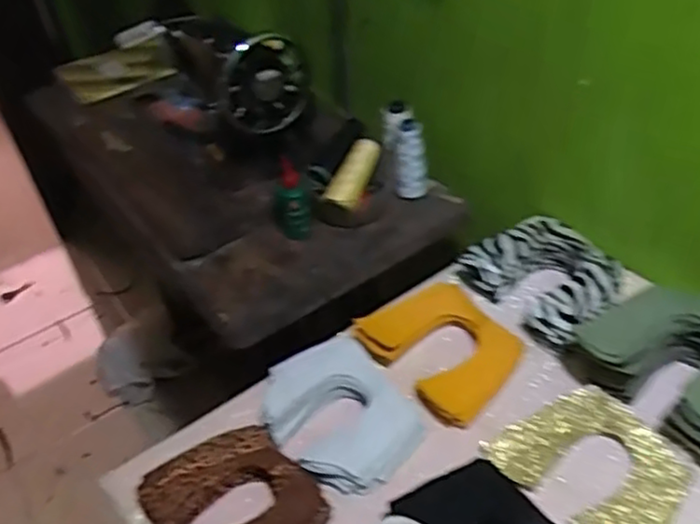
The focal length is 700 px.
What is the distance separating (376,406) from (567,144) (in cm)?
40.4

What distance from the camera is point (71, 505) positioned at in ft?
5.046

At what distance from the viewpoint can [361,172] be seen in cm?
98.1

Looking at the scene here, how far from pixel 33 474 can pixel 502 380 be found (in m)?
1.332

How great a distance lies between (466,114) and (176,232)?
450 mm

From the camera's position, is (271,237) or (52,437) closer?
(271,237)

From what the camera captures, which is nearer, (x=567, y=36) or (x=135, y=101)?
(x=567, y=36)

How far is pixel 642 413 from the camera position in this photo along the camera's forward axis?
2.235 ft

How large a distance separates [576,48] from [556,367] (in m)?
0.355

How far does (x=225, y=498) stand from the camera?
2.193 ft

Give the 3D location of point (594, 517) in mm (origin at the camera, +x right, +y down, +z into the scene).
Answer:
(208, 217, 600)

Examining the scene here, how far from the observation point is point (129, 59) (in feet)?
4.481

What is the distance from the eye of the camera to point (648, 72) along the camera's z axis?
0.722m

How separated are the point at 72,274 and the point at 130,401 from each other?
2.567 ft

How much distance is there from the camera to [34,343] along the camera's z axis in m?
1.994

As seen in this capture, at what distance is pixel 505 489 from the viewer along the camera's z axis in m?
0.607

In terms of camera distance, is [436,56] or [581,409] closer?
[581,409]

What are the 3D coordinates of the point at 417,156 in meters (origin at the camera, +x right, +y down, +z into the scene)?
(0.095, -0.148, 0.986)

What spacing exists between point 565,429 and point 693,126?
0.325 meters

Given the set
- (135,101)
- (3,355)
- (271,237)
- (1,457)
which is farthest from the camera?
(3,355)

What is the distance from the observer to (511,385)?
73.2 centimetres

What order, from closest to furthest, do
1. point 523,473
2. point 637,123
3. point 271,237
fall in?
point 523,473 < point 637,123 < point 271,237

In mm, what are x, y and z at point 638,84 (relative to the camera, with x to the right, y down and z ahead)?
(302, -186, 736)
